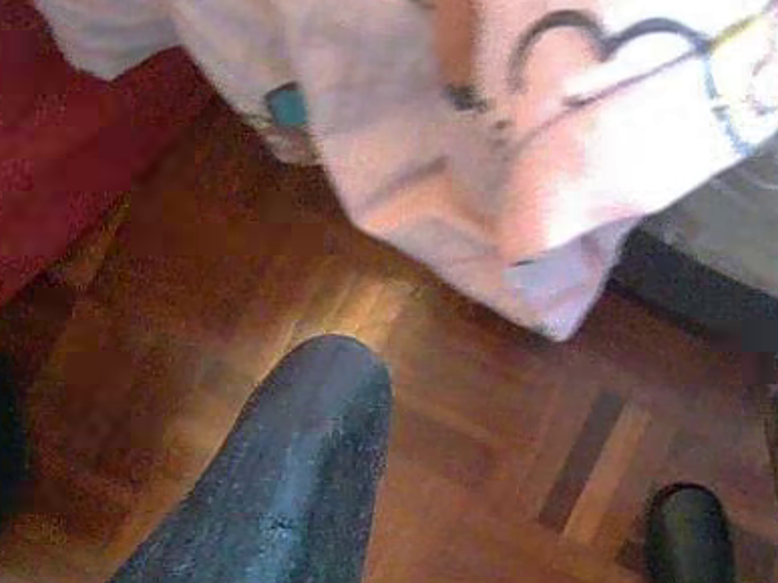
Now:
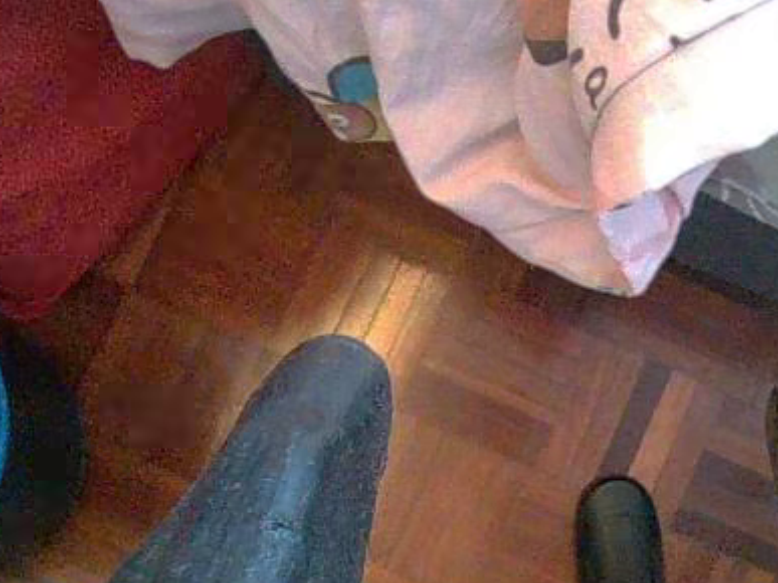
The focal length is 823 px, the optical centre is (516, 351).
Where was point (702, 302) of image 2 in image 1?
[660, 337]
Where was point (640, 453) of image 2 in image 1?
[592, 486]
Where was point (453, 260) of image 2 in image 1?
[414, 289]
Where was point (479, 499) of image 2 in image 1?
[432, 525]
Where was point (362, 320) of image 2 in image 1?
hidden
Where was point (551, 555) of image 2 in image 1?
out of view
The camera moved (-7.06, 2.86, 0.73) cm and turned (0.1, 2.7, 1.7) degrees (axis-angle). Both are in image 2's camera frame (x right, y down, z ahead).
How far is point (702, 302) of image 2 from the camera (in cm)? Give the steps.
Match in image 1: (660, 337)
Lens distortion: small
With the camera's turn undone = (660, 337) rotated by (-0.1, -2.7, -1.7) degrees = (620, 335)
Disparity in x = 620 - 702 = -82 px
Pixels from centre = 620 - 516 = 104 px
Depth = (focal length * move right - pixels from centre * move ahead) / disparity = (823 * (-7.06) - 104 * 0.73) / (-82) = (-5810.38 - 75.92) / (-82) = -5886.3 / (-82) = 71.8 cm
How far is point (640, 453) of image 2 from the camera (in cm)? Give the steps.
Match in image 1: (592, 486)
Lens distortion: small
With the camera's turn undone = (592, 486) rotated by (-0.1, -2.7, -1.7) degrees = (557, 485)
Disparity in x = 557 - 640 = -83 px
Pixels from centre = 557 - 516 = 41 px
Depth = (focal length * move right - pixels from centre * move ahead) / disparity = (823 * (-7.06) - 41 * 0.73) / (-83) = (-5810.38 - 29.93) / (-83) = -5840.31 / (-83) = 70.4 cm
